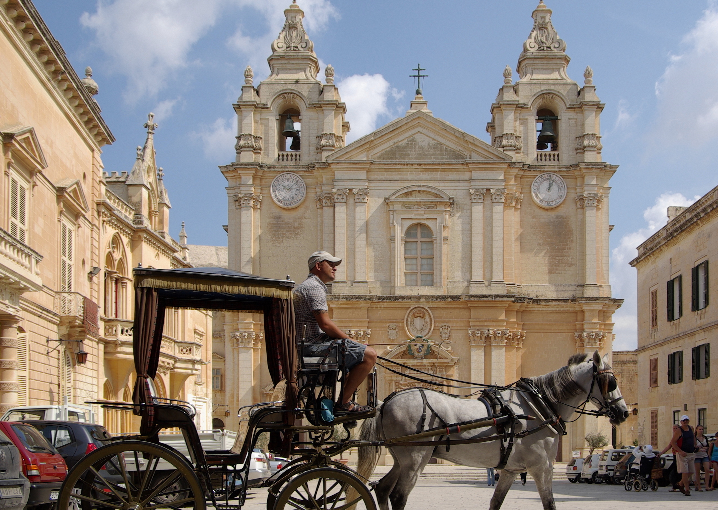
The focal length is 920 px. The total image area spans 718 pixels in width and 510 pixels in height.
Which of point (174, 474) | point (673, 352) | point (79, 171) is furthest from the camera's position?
point (673, 352)

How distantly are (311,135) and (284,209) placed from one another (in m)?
3.35

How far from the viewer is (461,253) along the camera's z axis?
1468 inches

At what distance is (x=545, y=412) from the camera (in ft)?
29.2

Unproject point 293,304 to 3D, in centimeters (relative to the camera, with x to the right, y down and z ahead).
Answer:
(-57, 43, 808)

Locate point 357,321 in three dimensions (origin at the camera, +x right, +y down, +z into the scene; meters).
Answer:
(-0.07, 2.65, 36.67)

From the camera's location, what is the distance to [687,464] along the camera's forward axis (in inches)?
681

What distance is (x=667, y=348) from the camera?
112ft

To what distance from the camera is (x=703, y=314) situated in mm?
30378

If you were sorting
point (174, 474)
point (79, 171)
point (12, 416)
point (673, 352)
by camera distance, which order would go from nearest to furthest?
point (174, 474)
point (12, 416)
point (79, 171)
point (673, 352)

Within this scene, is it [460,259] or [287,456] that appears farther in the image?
[460,259]

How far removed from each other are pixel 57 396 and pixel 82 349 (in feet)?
5.91

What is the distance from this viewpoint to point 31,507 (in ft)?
38.2

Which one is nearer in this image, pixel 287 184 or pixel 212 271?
pixel 212 271

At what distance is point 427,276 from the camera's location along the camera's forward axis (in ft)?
123

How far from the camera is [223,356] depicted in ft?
151

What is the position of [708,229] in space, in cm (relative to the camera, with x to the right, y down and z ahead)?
(1152, -85, 3003)

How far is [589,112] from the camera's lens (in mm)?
37979

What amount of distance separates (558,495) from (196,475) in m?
12.1

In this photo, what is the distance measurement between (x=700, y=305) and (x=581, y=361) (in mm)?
23413

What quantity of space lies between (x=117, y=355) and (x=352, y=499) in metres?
21.1

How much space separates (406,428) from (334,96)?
30.9 meters
